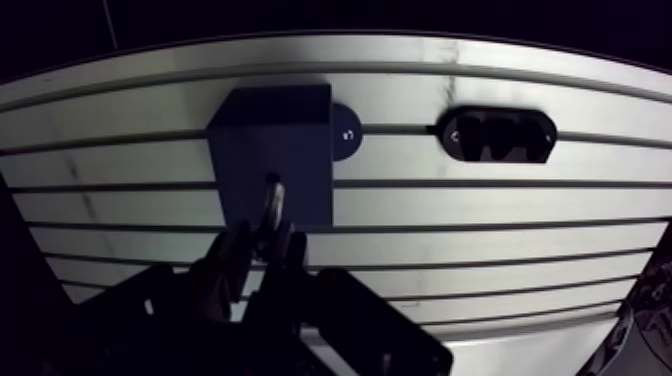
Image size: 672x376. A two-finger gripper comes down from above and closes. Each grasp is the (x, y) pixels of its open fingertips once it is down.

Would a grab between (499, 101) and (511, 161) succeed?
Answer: Yes

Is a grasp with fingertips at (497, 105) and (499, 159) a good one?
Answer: Yes

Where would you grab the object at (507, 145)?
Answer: [[503, 167], [514, 95]]

